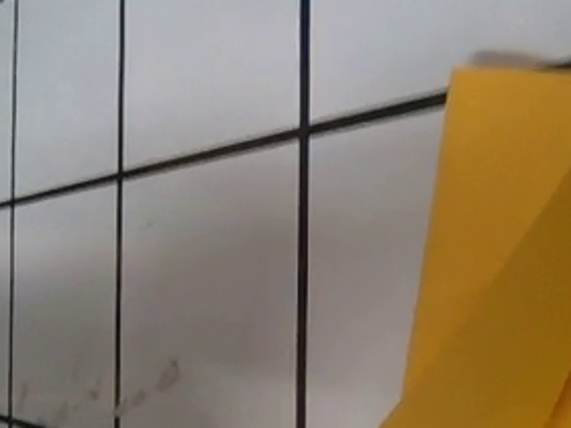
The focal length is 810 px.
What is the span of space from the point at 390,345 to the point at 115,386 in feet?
0.442

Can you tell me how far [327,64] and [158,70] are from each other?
0.279 ft

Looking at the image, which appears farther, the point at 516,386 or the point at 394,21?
the point at 394,21

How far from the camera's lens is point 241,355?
9.17 inches

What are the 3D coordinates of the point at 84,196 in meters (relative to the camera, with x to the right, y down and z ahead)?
(-0.078, -0.006, 0.316)

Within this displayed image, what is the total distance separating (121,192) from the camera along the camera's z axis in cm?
29.6

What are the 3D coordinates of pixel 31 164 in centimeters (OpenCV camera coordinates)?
(-11.2, -2.2, 35.8)

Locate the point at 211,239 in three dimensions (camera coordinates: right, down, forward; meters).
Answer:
(-0.023, 0.008, 0.249)

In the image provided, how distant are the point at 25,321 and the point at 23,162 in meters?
0.071

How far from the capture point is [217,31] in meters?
0.256

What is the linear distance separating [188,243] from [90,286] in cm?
6.9

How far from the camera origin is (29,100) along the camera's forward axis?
36.4cm

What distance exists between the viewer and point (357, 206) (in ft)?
0.665

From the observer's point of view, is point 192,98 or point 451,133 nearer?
point 451,133

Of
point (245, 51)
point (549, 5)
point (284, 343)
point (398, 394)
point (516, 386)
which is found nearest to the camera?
point (516, 386)

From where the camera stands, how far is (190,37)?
267 mm

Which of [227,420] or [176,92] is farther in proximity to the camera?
[176,92]

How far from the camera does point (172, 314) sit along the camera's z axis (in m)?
0.263

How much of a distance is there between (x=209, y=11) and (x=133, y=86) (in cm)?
4.8

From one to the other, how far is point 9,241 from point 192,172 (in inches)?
5.93

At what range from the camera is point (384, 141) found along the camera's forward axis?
19.8 cm

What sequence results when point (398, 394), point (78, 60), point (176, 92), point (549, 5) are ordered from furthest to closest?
point (78, 60), point (176, 92), point (398, 394), point (549, 5)

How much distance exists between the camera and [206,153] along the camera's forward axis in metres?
0.255
